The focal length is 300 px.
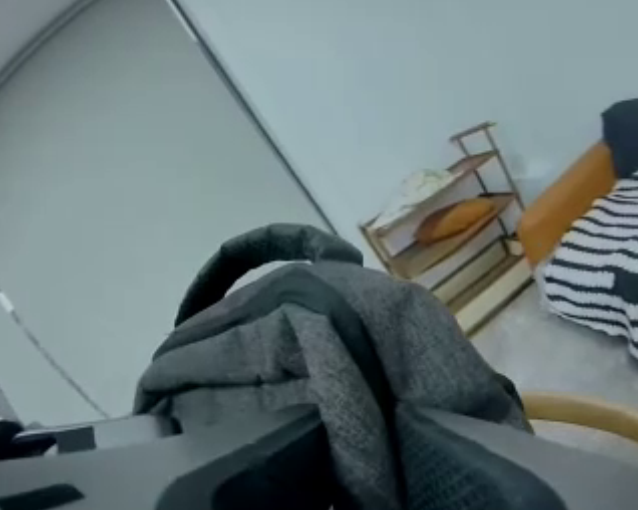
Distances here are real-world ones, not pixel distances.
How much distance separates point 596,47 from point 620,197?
0.776 meters

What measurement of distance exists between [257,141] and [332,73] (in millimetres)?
603

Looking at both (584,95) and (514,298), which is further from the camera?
(514,298)

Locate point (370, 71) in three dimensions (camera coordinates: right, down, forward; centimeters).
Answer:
(28.7, -112.3, 166.0)

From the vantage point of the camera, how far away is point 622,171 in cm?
97.9

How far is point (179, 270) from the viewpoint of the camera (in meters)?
1.822

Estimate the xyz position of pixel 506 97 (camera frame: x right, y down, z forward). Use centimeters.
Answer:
(119.9, -104.3, 161.0)

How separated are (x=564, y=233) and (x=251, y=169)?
1.719m

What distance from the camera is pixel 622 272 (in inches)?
30.07

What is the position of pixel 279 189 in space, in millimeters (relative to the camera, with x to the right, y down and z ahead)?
(-246, -402, 1863)

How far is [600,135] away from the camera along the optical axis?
3.878 ft

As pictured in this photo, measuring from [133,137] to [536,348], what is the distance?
2579 millimetres

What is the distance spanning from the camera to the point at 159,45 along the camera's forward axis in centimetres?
158.4

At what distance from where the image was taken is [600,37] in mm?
864

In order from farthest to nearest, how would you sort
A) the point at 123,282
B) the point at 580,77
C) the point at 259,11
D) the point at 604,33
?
1. the point at 123,282
2. the point at 259,11
3. the point at 580,77
4. the point at 604,33

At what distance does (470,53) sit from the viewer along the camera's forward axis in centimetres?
162.7

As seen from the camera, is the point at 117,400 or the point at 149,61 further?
the point at 117,400

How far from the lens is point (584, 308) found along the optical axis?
100.0 cm

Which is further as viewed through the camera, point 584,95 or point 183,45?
point 183,45

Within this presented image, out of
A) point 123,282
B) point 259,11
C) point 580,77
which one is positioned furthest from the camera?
point 123,282

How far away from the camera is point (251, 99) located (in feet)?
5.304

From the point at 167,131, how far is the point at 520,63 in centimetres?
214.4

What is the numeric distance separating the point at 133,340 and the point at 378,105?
7.004ft
